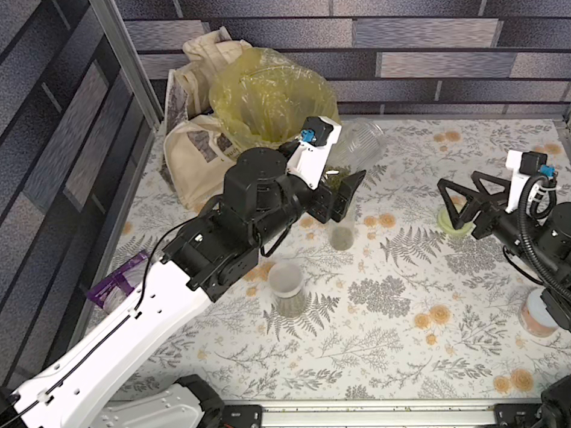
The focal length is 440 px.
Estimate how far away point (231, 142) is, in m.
0.859
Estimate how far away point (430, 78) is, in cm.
120.9
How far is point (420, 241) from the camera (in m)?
0.992
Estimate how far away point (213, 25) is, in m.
1.054
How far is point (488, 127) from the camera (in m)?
1.218
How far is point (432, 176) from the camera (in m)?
1.112
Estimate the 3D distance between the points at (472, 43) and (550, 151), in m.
0.360
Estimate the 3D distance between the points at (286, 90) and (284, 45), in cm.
17.5
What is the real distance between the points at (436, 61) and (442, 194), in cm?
56.3
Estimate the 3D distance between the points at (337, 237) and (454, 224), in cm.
37.9
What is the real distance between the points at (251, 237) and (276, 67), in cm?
53.6
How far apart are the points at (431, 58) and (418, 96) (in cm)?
12.7
